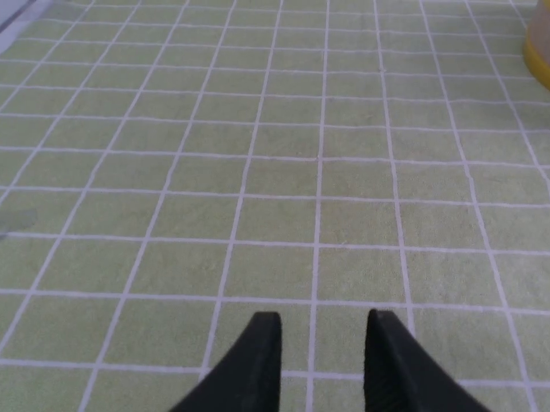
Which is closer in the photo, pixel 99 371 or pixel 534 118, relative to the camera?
pixel 99 371

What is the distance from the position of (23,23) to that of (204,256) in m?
0.372

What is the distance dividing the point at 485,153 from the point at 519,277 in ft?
0.358

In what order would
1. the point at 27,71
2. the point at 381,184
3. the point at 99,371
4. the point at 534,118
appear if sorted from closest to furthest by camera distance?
the point at 99,371 → the point at 381,184 → the point at 534,118 → the point at 27,71

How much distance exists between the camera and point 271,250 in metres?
0.289

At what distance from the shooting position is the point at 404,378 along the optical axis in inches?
3.29

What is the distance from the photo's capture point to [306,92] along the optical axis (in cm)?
41.4

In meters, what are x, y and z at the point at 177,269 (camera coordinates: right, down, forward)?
(-0.052, 0.034, 0.281)

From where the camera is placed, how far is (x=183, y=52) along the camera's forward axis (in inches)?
18.46

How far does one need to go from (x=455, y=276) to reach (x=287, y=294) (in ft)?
0.296

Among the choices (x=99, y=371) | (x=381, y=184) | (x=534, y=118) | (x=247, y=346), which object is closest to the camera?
(x=247, y=346)

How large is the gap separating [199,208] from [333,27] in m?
0.274

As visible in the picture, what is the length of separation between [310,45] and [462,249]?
267mm

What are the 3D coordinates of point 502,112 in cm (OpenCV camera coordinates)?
(17.2, -7.1, 38.5)

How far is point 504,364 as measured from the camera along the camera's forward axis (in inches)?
9.12

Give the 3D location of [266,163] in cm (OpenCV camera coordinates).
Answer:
(-0.6, -2.9, 34.8)

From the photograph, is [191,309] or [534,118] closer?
[191,309]

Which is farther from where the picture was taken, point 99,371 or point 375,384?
point 99,371

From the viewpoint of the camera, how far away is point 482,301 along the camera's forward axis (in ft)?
0.846

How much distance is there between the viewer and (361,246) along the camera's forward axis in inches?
11.36

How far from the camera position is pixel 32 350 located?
0.248m

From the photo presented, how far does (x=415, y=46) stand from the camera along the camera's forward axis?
46.9cm

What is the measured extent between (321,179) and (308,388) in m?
0.145
